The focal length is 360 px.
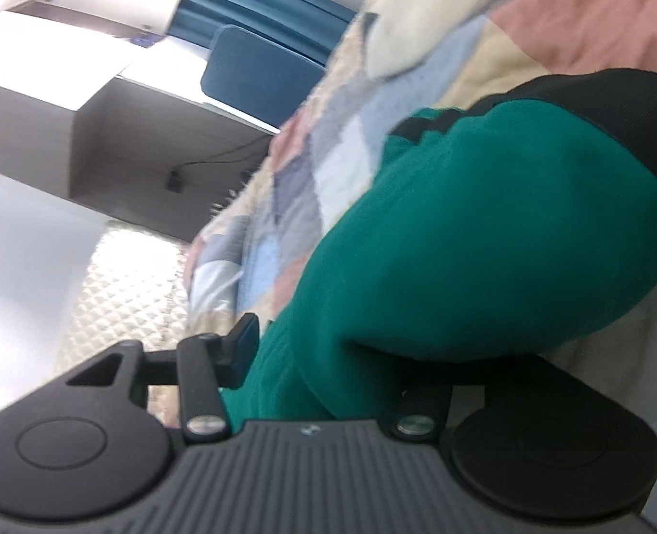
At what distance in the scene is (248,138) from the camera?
5.342 ft

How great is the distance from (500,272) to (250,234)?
0.974 meters

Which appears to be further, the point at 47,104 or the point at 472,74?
the point at 47,104

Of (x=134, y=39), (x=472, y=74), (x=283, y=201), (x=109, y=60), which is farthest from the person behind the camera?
(x=134, y=39)

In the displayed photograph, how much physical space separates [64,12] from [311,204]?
2.423 metres

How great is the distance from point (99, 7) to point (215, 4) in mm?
825

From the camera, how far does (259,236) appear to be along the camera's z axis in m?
0.931

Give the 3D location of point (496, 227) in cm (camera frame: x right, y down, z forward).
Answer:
(3.2, -0.7, 6.2)

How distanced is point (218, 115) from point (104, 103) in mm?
568

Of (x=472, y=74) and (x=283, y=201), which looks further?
(x=283, y=201)

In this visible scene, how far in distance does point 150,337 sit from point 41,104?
1008 mm

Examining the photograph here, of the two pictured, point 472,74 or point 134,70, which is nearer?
point 472,74

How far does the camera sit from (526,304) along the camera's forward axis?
0.210 ft

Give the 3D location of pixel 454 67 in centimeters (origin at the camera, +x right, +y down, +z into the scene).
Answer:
(14.4, -21.9, 33.7)

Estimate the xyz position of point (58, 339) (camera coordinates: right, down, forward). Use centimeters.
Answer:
(-96.3, 28.1, 100.3)

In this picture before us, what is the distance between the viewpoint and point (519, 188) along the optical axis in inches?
2.36

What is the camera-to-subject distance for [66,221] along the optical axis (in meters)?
1.263

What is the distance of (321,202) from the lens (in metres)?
0.632

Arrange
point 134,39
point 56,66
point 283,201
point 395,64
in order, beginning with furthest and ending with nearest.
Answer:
point 134,39
point 56,66
point 283,201
point 395,64

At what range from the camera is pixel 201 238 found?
1.162 metres

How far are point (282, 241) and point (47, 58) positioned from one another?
1530 millimetres

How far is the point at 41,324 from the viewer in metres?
0.986

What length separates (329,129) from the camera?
27.11 inches
